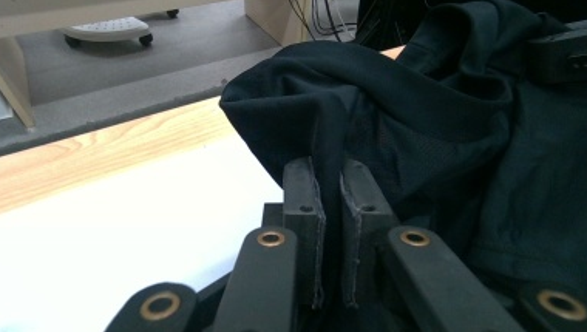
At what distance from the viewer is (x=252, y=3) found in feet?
5.964

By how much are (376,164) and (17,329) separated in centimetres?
23.2

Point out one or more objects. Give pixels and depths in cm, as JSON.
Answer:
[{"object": "shirt", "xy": [441, 127], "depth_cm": 14.9}]

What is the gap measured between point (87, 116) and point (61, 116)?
0.095 m

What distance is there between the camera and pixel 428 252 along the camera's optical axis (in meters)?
0.066

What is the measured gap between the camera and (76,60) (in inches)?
59.35

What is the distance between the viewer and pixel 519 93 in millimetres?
182

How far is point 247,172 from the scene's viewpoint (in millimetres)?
298

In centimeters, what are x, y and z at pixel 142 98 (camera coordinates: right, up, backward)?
(-61.6, 27.8, -135.7)

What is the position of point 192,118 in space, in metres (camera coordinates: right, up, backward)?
(-0.114, 0.054, -0.376)

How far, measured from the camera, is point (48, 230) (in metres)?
0.245

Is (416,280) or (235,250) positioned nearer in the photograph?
(416,280)

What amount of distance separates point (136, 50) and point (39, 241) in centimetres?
160.0

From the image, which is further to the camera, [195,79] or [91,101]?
[195,79]

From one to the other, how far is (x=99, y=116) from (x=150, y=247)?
1.229 m

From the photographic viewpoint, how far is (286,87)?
137mm

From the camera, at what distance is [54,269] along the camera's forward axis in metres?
0.226

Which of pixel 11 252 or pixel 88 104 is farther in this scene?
pixel 88 104
